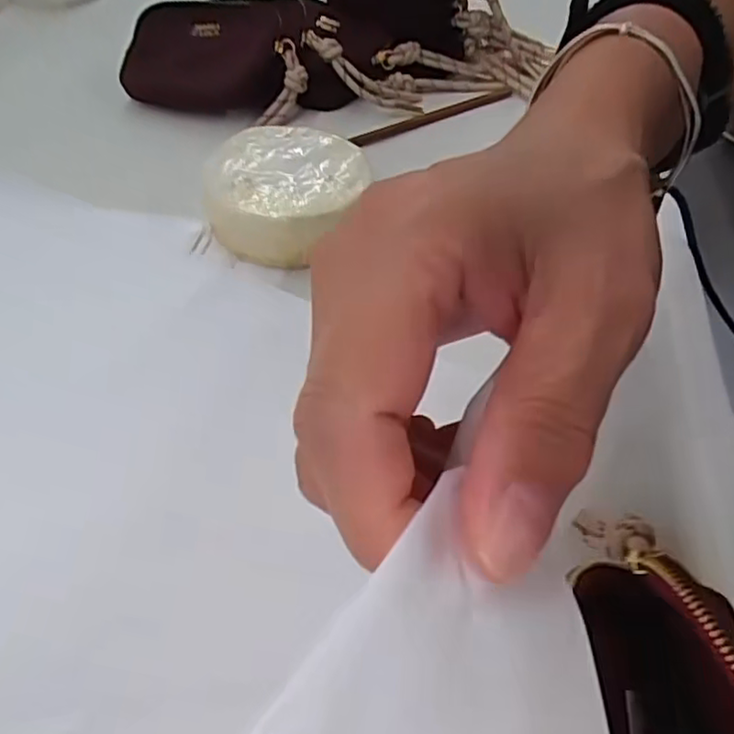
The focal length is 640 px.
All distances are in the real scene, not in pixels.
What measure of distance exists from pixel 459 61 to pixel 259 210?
275 millimetres

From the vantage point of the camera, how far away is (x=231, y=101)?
1.505 feet

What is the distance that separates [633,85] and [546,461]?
14.0 cm

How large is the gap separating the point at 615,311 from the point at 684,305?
0.340m

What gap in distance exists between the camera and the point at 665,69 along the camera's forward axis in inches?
7.59

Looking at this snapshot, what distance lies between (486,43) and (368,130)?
0.148m

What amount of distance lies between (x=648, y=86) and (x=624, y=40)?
0.015m

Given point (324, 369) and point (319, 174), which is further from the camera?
point (319, 174)

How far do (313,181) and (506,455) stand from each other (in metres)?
0.277

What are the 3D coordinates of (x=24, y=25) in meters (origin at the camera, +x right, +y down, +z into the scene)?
(-0.311, -0.311, 0.580)

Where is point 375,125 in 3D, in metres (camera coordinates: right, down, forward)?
(0.006, -0.175, 0.460)

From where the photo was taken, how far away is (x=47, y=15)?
0.592 meters

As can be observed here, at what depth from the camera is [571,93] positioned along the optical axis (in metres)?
0.204

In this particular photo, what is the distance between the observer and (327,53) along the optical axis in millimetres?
456

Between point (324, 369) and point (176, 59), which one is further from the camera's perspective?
point (176, 59)

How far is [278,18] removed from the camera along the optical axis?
17.91 inches

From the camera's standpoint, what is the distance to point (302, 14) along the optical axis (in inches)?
19.02

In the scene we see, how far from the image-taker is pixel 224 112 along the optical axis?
0.466 meters

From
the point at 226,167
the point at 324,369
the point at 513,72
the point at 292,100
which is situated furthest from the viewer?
the point at 513,72

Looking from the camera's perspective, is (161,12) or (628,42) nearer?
(628,42)

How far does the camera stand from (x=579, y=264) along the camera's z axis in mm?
123

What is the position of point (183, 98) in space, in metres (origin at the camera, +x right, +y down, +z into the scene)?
(-0.133, -0.194, 0.460)

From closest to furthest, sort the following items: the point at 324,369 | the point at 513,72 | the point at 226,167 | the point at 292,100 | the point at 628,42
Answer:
the point at 324,369, the point at 628,42, the point at 226,167, the point at 292,100, the point at 513,72
